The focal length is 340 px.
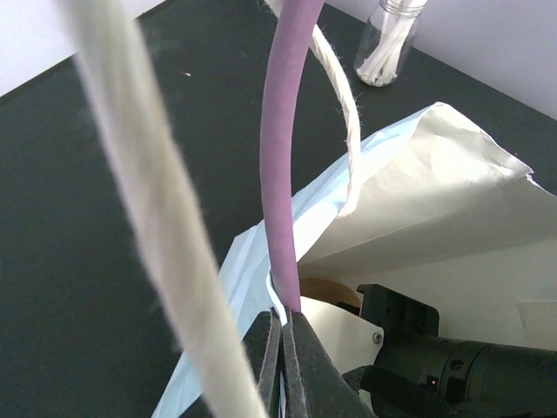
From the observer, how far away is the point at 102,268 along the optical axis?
1.211ft

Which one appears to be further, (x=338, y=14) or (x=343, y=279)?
(x=338, y=14)

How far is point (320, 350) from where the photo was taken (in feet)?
0.224

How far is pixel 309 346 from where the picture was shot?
2.75 inches

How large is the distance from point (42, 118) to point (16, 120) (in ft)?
0.105

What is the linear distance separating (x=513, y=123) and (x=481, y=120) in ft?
0.176

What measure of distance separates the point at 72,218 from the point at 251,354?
40.3cm

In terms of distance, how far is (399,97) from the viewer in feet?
1.753

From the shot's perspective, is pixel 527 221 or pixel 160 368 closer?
pixel 527 221

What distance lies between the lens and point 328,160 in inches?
18.23

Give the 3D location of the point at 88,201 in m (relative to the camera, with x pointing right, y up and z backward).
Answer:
(-0.228, 0.012, -0.405)

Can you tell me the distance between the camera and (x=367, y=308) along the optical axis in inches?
7.79

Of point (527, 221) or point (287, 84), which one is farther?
point (527, 221)

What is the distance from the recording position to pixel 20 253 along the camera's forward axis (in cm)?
36.9

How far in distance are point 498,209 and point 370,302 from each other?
0.087m

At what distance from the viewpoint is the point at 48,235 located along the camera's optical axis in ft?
1.250

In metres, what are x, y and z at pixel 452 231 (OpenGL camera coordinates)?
(0.107, -0.012, -0.211)
